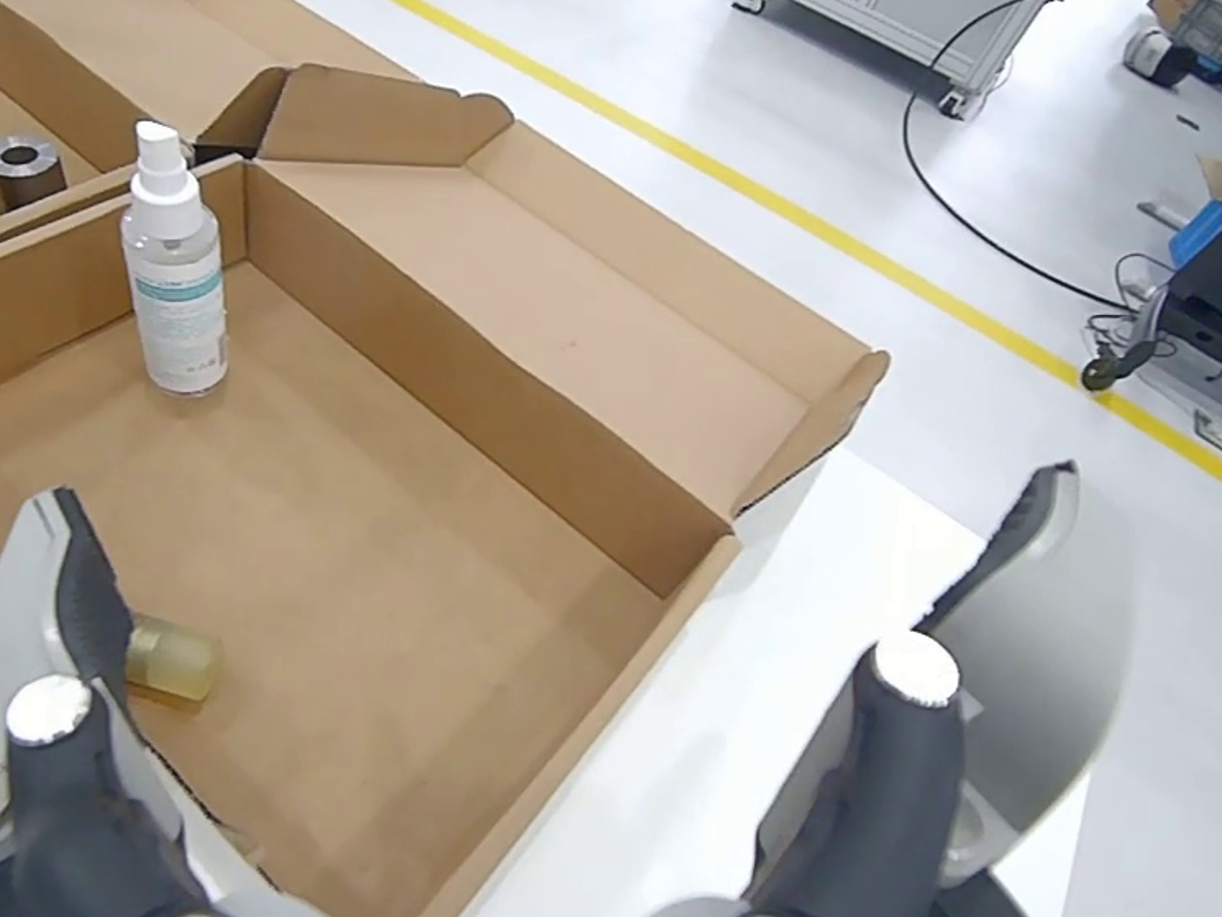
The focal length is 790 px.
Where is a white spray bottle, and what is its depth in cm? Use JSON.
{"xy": [169, 233], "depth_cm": 32.8}
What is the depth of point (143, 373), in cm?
40.6
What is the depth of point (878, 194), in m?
2.106
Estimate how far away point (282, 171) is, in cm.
42.8
